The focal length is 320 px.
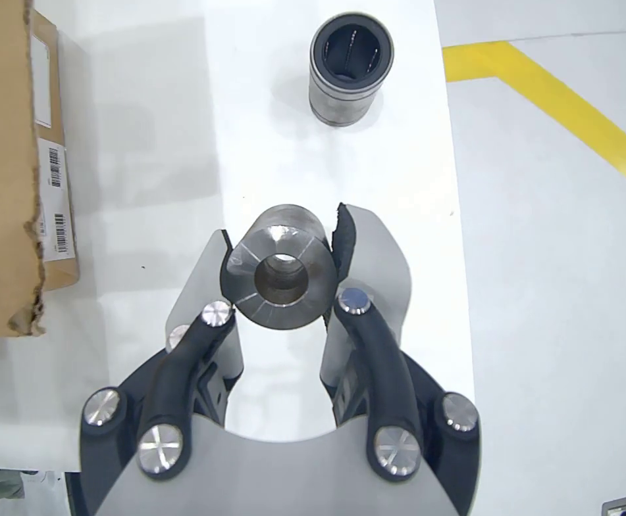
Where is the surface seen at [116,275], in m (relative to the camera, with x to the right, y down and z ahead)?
(-0.176, 0.016, 0.268)

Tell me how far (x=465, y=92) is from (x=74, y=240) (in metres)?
0.924

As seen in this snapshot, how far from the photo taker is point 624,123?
801 millimetres

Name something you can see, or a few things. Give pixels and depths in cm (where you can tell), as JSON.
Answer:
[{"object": "short steel bushing", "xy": [280, 276], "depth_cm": 10.8}, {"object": "linear bearing", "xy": [349, 71]}, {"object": "table", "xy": [145, 96], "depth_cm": 25.1}]

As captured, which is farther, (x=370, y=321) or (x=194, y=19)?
(x=194, y=19)

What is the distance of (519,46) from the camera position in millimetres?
790

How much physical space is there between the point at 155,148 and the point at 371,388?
267 millimetres

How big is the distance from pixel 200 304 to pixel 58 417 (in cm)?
31.5

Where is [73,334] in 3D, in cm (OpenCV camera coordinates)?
(-22.1, 7.2, 27.4)

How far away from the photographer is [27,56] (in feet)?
0.303

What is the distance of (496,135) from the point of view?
812 millimetres

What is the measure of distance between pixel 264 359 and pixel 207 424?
21.9 cm

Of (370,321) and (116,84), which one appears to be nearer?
(370,321)

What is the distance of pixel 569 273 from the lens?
2.759ft

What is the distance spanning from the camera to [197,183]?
10.22 inches

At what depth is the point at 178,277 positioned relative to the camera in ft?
0.881

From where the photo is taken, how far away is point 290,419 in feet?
0.925

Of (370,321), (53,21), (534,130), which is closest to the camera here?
(370,321)
